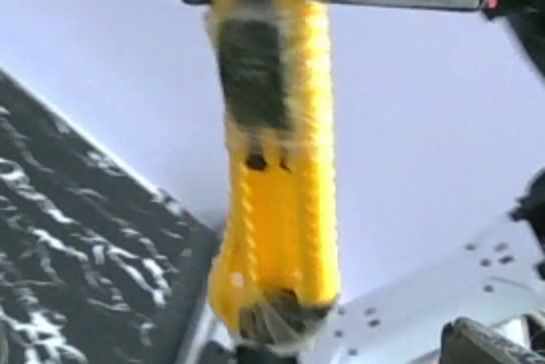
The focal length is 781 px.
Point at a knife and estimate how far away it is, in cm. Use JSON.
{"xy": [268, 64], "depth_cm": 15.0}
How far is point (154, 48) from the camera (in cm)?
83.0
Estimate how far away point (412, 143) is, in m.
0.837
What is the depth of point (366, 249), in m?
0.927
